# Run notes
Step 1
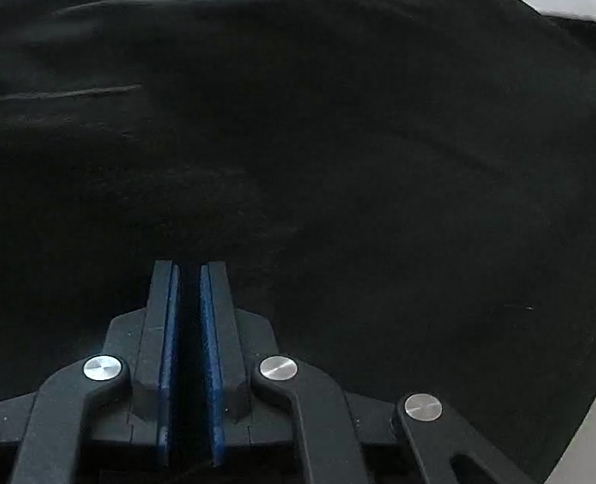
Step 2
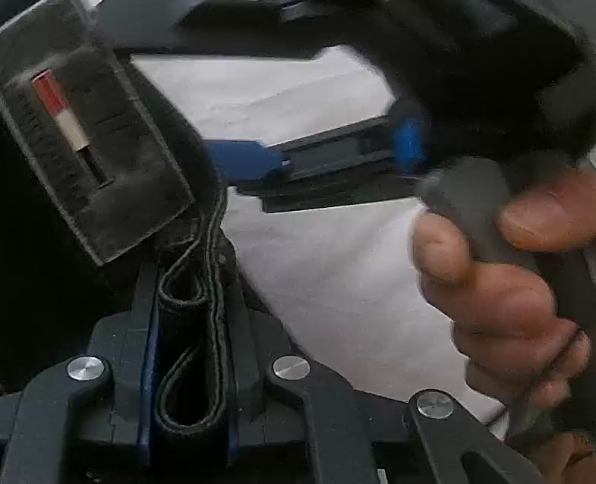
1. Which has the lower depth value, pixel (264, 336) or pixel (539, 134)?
pixel (264, 336)
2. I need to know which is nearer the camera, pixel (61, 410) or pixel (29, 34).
pixel (61, 410)
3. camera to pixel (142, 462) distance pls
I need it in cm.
7
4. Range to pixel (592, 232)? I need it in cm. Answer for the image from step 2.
12
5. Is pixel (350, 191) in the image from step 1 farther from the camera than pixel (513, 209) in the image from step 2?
yes
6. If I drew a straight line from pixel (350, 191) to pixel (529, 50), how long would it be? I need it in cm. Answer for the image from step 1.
20
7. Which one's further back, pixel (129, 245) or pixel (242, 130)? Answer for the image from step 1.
pixel (242, 130)
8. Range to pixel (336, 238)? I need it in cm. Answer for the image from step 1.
16
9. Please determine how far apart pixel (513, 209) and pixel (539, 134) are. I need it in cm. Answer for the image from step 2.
2
